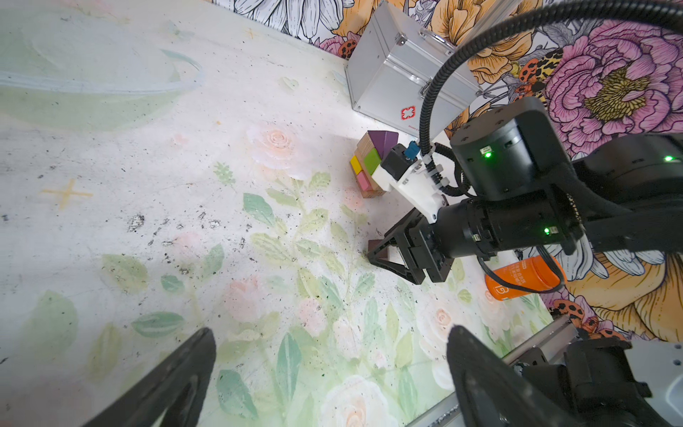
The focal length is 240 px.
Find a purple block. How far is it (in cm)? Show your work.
Pixel: (382, 138)
Edges: (374, 145), (397, 132)
Span in the image = √((397 − 374)² + (145 − 132)²) = 26 px
True span ≈ 3.9 cm
Distance from the camera = focal length × true span ÷ span in the image = 240 × 3.9 ÷ 26 = 36.0 cm
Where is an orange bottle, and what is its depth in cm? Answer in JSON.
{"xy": [530, 273], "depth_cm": 40.9}
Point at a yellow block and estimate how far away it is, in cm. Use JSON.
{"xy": [356, 166], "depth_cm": 41.3}
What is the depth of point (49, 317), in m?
0.181
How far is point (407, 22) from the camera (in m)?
0.502
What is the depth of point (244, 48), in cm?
46.0
